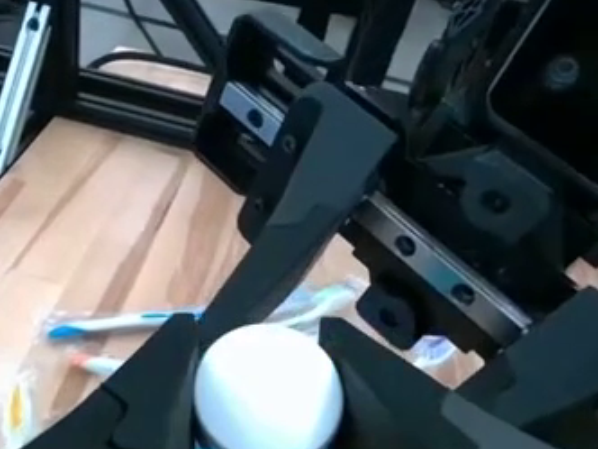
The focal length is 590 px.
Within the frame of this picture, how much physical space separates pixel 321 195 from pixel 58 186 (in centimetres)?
38.5

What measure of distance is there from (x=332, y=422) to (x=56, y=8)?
1.639 feet

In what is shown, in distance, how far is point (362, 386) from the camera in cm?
7.9

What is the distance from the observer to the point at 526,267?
0.16 metres

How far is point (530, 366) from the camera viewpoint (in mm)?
133

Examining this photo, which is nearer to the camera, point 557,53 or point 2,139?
point 557,53

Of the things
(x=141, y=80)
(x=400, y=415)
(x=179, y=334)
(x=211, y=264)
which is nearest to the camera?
(x=400, y=415)

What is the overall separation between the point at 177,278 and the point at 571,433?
0.33 metres

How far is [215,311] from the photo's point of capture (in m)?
0.12

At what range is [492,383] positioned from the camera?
12.9 centimetres

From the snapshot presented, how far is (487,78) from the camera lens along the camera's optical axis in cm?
15.4

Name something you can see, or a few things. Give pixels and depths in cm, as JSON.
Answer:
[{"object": "white cap", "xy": [267, 401], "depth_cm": 8.4}]

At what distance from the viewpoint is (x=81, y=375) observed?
1.117 ft

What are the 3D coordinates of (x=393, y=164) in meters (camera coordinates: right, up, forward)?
(0.025, 0.016, 0.170)

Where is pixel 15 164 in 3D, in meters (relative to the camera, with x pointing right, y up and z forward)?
(-0.245, 0.052, 0.476)

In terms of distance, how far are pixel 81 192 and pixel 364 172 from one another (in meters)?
0.38

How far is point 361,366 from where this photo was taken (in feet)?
0.28

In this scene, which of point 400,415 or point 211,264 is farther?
point 211,264
